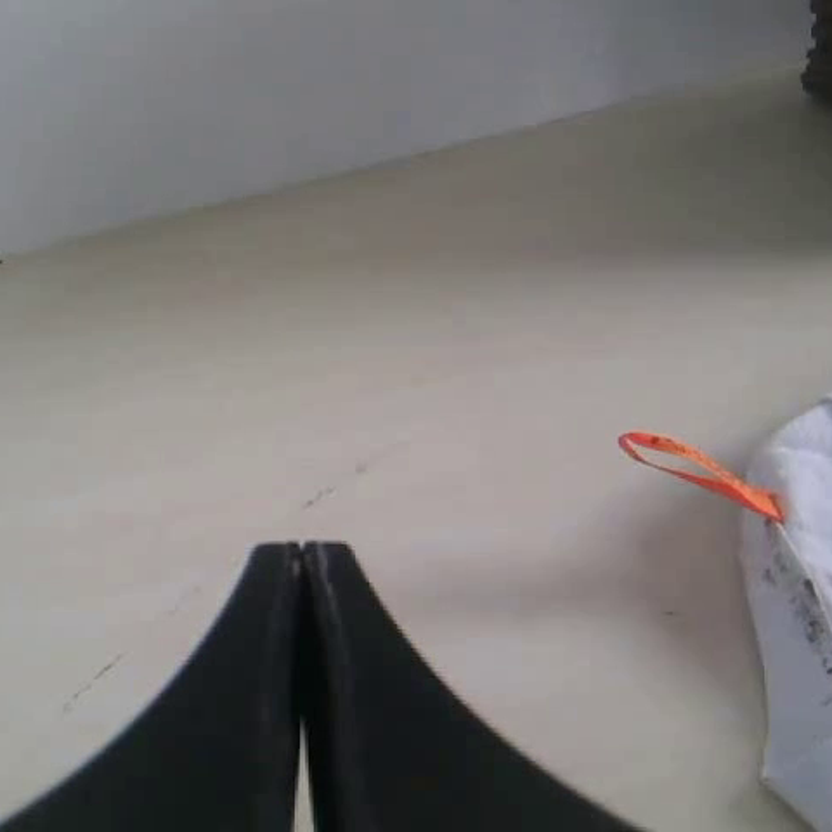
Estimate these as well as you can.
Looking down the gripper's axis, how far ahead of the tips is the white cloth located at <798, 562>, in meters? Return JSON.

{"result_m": 0.148}

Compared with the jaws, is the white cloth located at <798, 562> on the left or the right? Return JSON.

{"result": "right"}

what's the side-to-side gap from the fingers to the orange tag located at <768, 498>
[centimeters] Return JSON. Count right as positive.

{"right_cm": 16.6}

